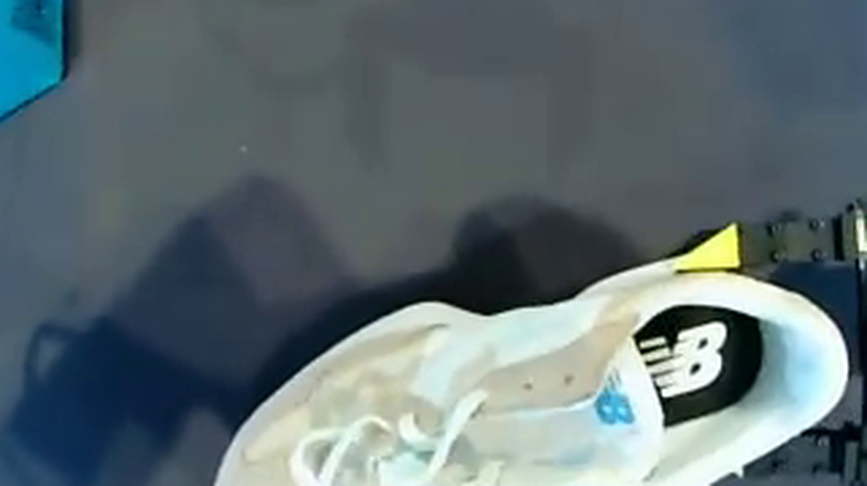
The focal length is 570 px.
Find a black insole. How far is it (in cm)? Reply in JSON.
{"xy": [698, 349], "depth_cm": 25.7}
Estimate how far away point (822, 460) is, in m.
0.227
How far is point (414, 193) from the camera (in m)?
0.287
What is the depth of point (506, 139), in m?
0.285
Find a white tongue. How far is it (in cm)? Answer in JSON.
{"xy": [595, 444], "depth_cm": 21.2}
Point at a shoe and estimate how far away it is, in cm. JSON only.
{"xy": [452, 430], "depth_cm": 20.0}
